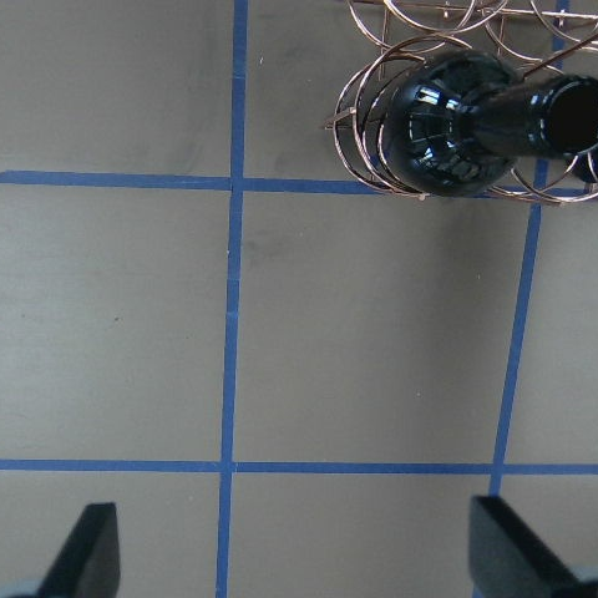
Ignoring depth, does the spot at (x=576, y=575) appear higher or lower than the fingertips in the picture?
lower
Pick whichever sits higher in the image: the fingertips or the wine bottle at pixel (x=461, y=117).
the wine bottle at pixel (x=461, y=117)
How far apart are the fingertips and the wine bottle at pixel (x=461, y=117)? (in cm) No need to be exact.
~19 centimetres
